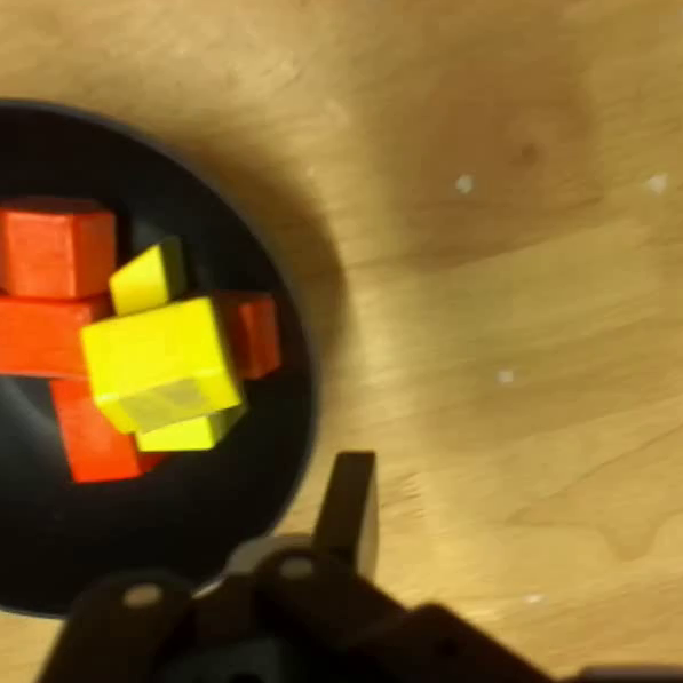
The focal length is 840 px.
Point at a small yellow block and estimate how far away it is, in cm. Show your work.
Pixel: (150, 280)
Opposite edges: (113, 297), (183, 262)
Apparent size = sqrt((183 - 113)**2 + (297 - 262)**2) = 78 px
Physical size ~ 2.7 cm
Distance = focal length * physical size / apparent size = 840 * 2.7 / 78 = 29.1 cm
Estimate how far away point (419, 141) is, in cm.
30.5
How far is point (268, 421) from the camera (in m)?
0.315
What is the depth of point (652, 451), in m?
0.356
